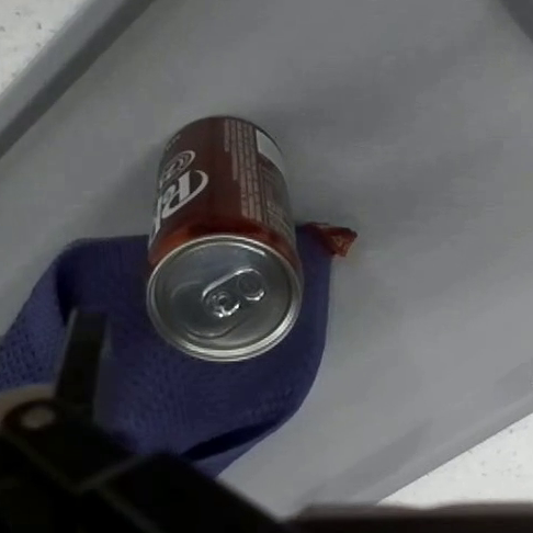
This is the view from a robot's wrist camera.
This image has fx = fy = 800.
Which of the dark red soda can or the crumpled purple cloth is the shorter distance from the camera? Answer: The dark red soda can is nearer the lens.
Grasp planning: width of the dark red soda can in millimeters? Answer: I'd say 52 mm.
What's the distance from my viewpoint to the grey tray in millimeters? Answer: Approximately 336 mm.
